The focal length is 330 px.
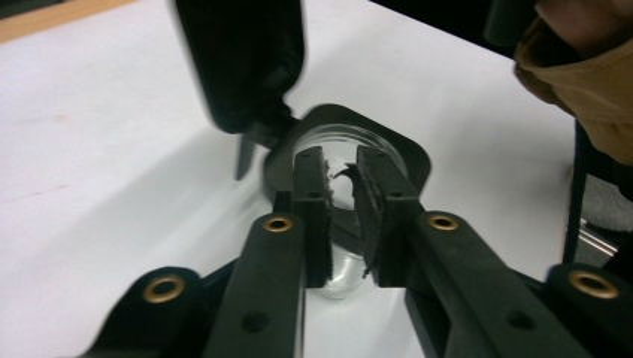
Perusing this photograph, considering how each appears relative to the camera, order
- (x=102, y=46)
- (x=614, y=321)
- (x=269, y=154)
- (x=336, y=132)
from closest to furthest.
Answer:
(x=614, y=321) → (x=269, y=154) → (x=336, y=132) → (x=102, y=46)

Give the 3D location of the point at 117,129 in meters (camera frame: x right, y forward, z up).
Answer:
(-0.160, 0.259, 0.040)

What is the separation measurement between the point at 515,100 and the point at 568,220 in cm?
16.6

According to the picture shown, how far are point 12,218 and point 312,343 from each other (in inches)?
7.91

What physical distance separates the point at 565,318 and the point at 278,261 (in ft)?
0.16

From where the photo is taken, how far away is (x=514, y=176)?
299 mm

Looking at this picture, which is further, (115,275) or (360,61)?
(360,61)

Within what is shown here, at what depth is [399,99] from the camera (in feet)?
1.14

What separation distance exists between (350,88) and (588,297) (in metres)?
0.31

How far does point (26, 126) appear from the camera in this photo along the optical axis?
246 millimetres

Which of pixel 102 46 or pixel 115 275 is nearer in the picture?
pixel 115 275

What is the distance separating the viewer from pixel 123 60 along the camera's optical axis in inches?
12.34

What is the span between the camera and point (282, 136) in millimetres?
169

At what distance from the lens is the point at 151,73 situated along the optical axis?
308 millimetres

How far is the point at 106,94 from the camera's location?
0.28 meters

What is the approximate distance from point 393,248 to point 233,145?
213mm

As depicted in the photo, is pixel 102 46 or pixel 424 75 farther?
pixel 424 75

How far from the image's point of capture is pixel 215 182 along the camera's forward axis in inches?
9.54

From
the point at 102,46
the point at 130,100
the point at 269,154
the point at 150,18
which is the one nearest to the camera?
the point at 269,154

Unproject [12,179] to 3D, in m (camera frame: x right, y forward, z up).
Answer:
(-0.205, 0.217, 0.000)

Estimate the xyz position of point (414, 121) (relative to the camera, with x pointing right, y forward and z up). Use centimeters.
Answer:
(9.8, 32.7, 5.8)

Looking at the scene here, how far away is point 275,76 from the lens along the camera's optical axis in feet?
0.54

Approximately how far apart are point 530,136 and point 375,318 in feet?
0.90
